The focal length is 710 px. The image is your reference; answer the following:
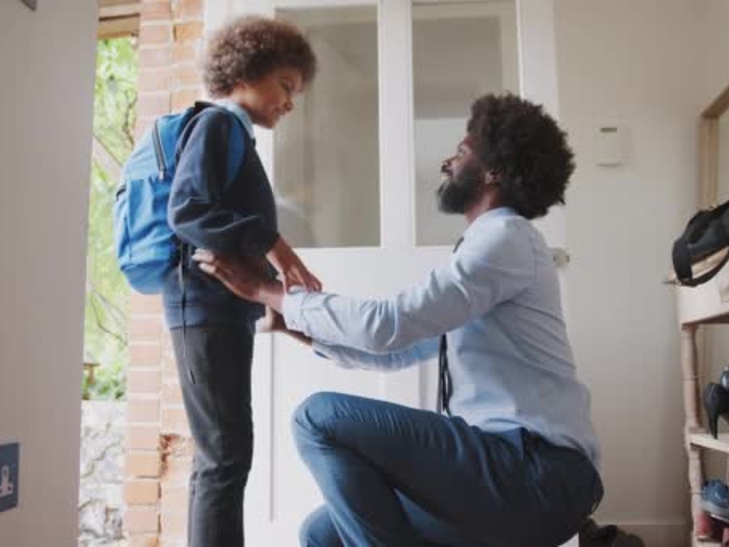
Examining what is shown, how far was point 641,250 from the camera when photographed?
2.62 metres

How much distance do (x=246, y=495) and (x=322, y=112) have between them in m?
1.17

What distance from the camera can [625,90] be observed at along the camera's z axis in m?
2.68

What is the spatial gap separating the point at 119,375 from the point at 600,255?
9.10ft

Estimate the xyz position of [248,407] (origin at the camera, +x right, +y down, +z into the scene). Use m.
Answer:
(-0.22, 0.26, 1.37)

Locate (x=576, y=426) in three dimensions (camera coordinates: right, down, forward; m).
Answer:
(0.35, 0.25, 1.18)

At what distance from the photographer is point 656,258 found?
2.61 m

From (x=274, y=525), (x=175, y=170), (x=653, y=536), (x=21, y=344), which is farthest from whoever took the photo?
(x=653, y=536)

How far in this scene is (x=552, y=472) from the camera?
111cm

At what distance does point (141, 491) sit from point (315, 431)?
4.55 feet

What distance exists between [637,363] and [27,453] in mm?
2096

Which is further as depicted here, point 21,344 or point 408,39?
point 408,39

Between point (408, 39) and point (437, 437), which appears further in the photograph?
point (408, 39)

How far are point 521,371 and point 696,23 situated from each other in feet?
6.87

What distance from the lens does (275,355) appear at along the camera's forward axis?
6.87 feet

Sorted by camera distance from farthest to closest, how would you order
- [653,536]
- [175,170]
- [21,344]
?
1. [653,536]
2. [175,170]
3. [21,344]

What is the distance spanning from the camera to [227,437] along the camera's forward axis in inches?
51.8

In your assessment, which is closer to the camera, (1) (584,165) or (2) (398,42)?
(2) (398,42)

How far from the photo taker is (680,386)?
254cm

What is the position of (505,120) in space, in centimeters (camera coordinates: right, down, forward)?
(27, -30, 138)

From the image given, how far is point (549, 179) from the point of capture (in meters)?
1.37

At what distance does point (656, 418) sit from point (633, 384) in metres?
0.14

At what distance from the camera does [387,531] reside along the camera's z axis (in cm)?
109
